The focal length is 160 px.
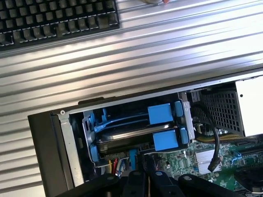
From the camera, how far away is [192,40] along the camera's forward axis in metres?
0.34

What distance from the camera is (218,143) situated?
231 millimetres

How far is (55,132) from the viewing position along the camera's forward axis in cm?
17.2

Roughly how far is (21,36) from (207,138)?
0.38 metres

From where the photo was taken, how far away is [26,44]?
1.065ft

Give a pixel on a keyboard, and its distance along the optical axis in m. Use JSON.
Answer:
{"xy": [53, 18], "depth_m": 0.307}

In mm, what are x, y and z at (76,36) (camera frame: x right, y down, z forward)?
(-113, -131, 330)

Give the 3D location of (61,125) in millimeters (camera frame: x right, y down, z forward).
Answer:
(-74, 27, 173)

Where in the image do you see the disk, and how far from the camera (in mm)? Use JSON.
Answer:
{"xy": [135, 133], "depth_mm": 193}

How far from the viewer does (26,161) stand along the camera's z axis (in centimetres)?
35.1

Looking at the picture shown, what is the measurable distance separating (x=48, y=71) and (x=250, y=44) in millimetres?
436

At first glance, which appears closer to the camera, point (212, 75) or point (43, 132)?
point (43, 132)

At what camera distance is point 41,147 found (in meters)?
0.17

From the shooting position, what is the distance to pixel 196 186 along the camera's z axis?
88 millimetres

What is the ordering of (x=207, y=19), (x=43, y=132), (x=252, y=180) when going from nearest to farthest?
(x=43, y=132) → (x=252, y=180) → (x=207, y=19)

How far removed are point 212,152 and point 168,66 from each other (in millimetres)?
196

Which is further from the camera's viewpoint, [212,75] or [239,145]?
[212,75]

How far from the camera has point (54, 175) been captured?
0.567 feet

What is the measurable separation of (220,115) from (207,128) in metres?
0.11
